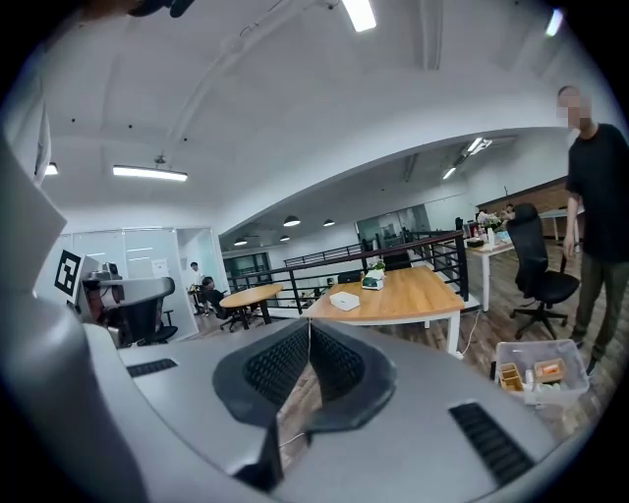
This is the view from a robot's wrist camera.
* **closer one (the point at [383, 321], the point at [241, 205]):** The point at [383, 321]
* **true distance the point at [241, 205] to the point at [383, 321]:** 3.37 metres
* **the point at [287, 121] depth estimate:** 2.29 metres
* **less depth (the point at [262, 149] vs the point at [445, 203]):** The point at [262, 149]
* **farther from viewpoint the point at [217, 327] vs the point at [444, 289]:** The point at [217, 327]
